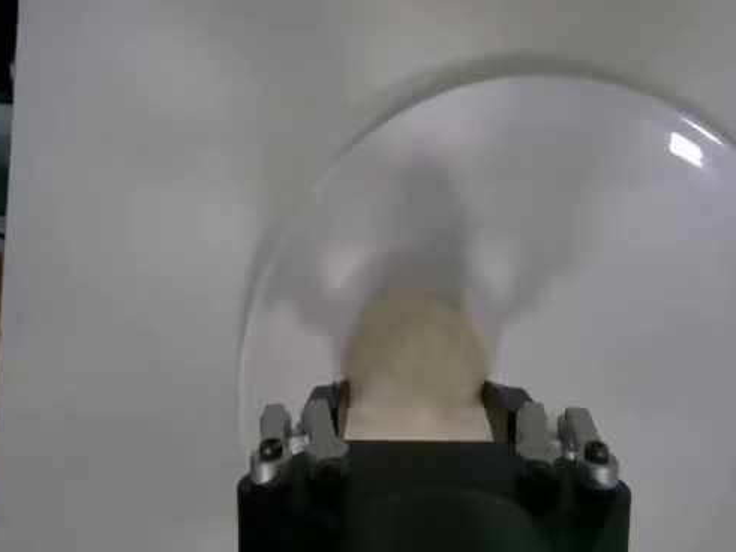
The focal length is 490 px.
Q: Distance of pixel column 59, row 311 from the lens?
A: 26.4 cm
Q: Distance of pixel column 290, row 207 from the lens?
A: 26.9 cm
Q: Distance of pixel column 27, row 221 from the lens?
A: 26.5 cm
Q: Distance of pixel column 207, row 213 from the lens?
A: 26.8 cm
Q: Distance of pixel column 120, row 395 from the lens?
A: 26.4 cm
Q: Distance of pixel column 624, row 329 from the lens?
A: 27.0 cm
